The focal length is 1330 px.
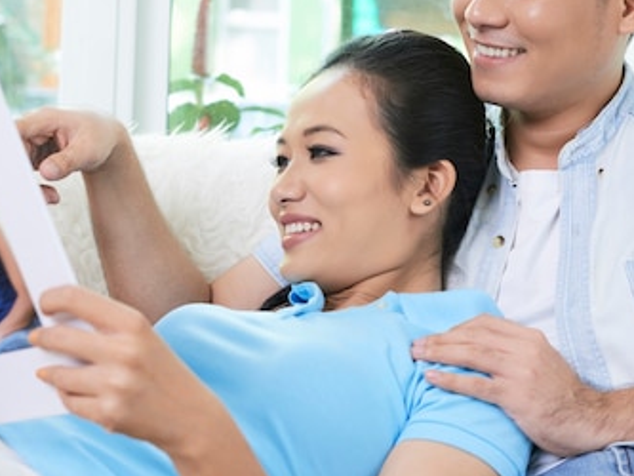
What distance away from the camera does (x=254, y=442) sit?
1347mm

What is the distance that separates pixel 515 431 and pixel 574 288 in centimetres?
28

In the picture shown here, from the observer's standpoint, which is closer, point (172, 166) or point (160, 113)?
point (172, 166)

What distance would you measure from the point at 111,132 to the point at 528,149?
567mm

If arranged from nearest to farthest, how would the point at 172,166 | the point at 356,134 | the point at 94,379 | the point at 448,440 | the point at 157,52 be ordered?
the point at 94,379 → the point at 448,440 → the point at 356,134 → the point at 172,166 → the point at 157,52

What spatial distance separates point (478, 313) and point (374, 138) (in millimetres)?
261

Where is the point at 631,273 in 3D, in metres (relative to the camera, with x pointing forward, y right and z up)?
(1.66, 0.39, -0.04)

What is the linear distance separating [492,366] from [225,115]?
194 centimetres

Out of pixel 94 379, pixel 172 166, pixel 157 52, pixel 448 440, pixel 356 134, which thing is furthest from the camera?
pixel 157 52

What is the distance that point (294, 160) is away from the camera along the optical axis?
1.68 metres

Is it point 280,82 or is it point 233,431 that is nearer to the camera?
point 233,431

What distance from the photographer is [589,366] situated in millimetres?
1643

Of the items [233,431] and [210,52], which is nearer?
[233,431]

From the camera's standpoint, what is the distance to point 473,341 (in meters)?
1.48

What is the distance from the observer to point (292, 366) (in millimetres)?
1414

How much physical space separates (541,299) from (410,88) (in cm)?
32

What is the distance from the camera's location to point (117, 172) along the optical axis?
1828 mm

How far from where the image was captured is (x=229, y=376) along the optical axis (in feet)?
4.59

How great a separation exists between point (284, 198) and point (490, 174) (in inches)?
13.4

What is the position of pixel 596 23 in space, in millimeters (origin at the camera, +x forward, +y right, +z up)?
(1773, 376, 288)

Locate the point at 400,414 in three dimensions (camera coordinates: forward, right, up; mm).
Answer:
(1466, 92, -193)

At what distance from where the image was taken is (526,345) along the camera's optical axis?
4.82ft

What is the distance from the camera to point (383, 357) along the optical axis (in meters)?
1.49
